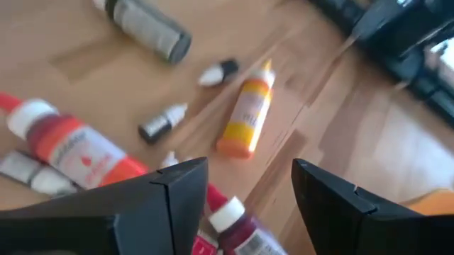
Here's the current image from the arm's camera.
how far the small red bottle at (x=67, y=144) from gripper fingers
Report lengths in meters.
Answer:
Around 0.125 m to the small red bottle at (x=67, y=144).
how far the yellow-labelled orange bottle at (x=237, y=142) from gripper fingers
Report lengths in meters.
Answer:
Around 0.085 m to the yellow-labelled orange bottle at (x=237, y=142).
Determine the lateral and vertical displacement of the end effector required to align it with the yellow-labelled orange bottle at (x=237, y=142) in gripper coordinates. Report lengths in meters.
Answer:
Aligning the claw with the yellow-labelled orange bottle at (x=237, y=142) in the gripper frame takes 0.006 m to the left and 0.024 m down.
